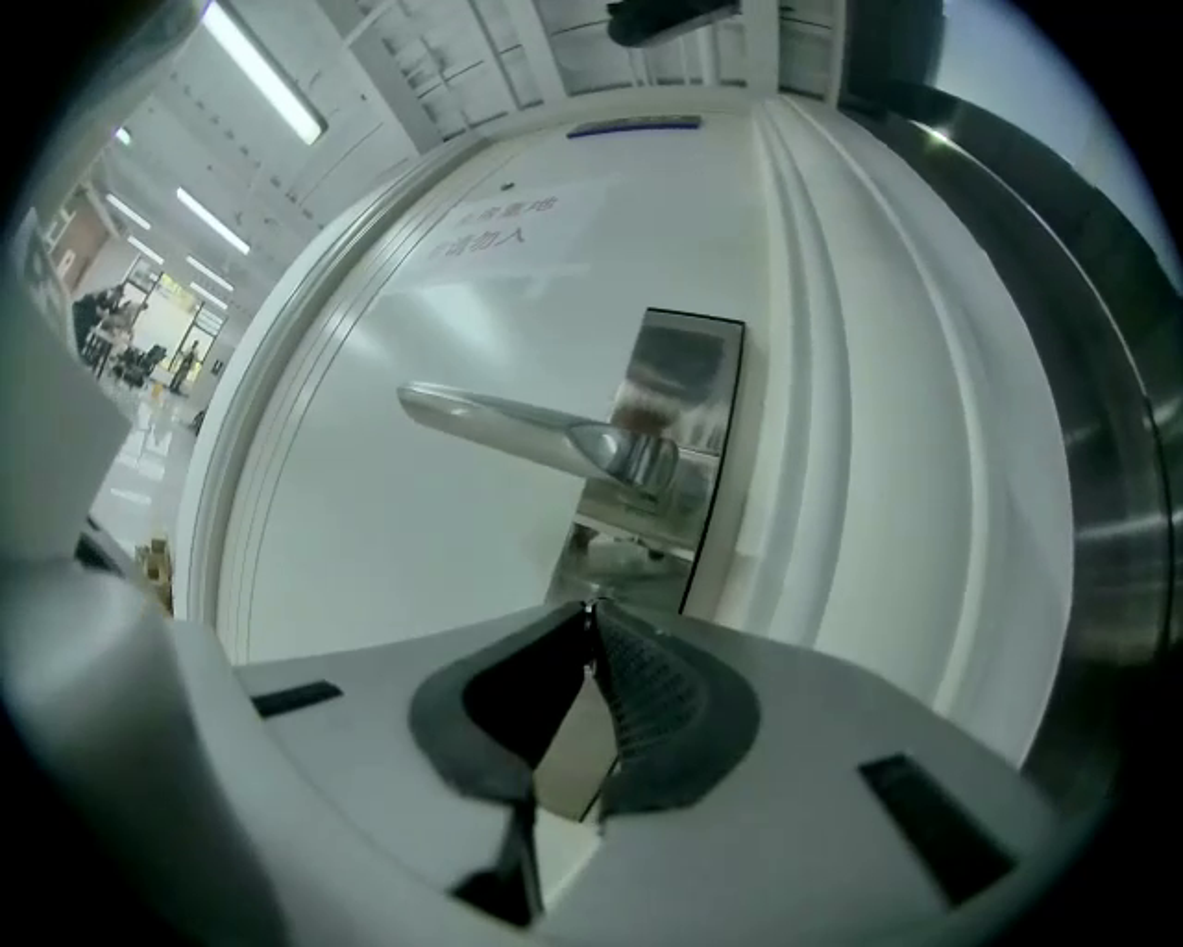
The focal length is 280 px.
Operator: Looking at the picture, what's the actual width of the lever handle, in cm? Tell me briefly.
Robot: My estimate is 2.1 centimetres.
